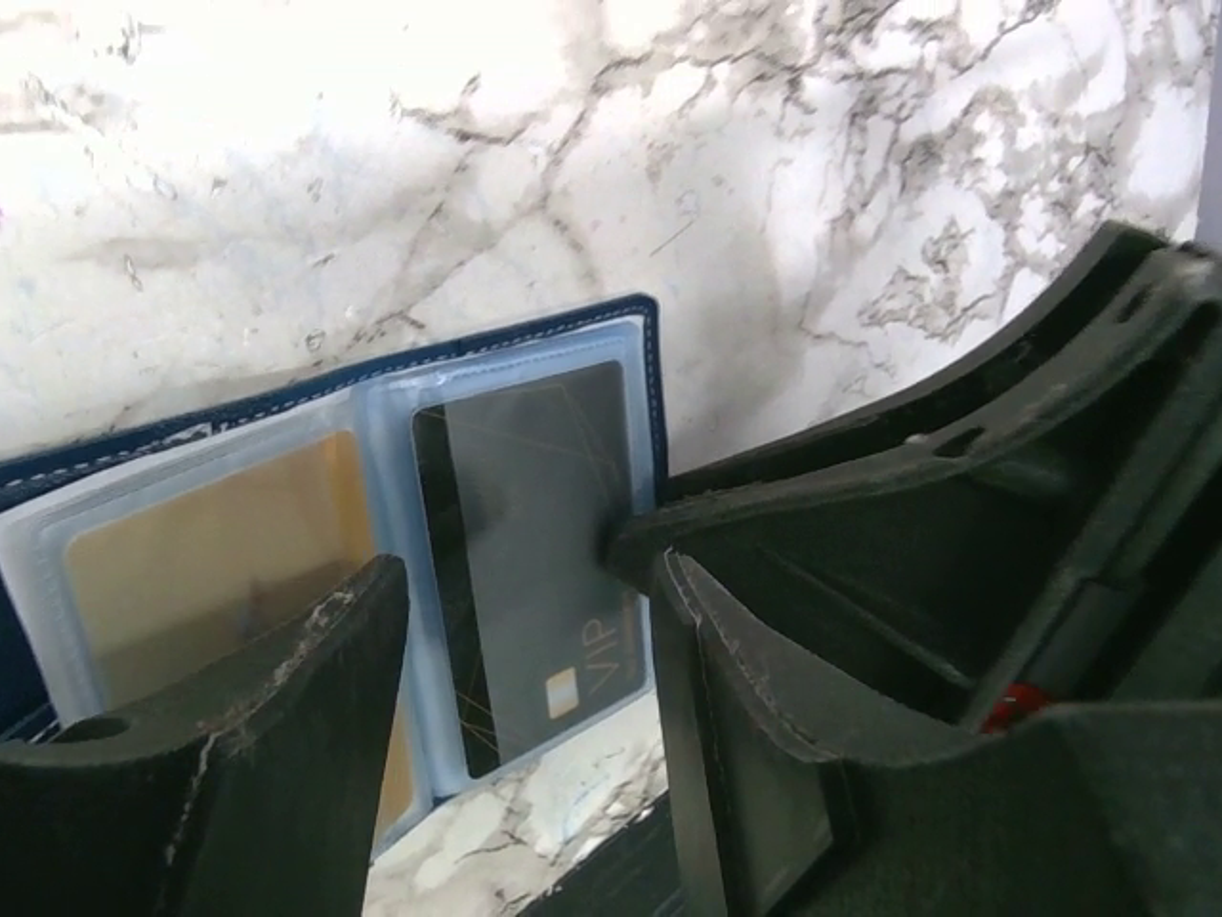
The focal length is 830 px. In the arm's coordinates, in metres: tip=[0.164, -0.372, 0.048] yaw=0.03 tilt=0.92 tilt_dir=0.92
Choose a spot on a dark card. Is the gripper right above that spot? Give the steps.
Dark card: at (516, 447)
Where the gripper would land: (456, 540)
Error right in the image ≈ 0.015 m
Error up in the image ≈ 0.018 m
Image right, in the arm's axes = (cos(yaw), sin(yaw)) = (cos(0.03), sin(0.03)) = (1.000, 0.030)
Image up, in the arm's axes = (-sin(yaw), cos(yaw)) = (-0.030, 1.000)
Move = error right · image right + error up · image up = 0.015 · (1.000, 0.030) + 0.018 · (-0.030, 1.000) = (0.014, 0.018) m
New position = tip + move = (0.164, -0.372) + (0.014, 0.018) = (0.178, -0.354) m
Distance to move = √(0.014² + 0.018²) = 0.023 m
Lined up (within 0.02 m)? 0.023 ≥ 0.02, so no
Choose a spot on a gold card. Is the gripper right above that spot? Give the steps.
Gold card: at (218, 562)
Where the gripper would land: (456, 540)
Error right in the image ≈ -0.047 m
Error up in the image ≈ 0.005 m (measured in the arm's xy plane; from this camera angle, the point appears below the landing spot)
Image right, in the arm's axes = (cos(yaw), sin(yaw)) = (cos(0.03), sin(0.03)) = (1.000, 0.030)
Image up, in the arm's axes = (-sin(yaw), cos(yaw)) = (-0.030, 1.000)
Move = error right · image right + error up · image up = -0.047 · (1.000, 0.030) + 0.005 · (-0.030, 1.000) = (-0.047, 0.004) m
New position = tip + move = (0.164, -0.372) + (-0.047, 0.004) = (0.117, -0.368) m
Distance to move = √((-0.047)² + 0.004²) = 0.047 m
Lined up (within 0.02 m)? 0.047 ≥ 0.02, so no
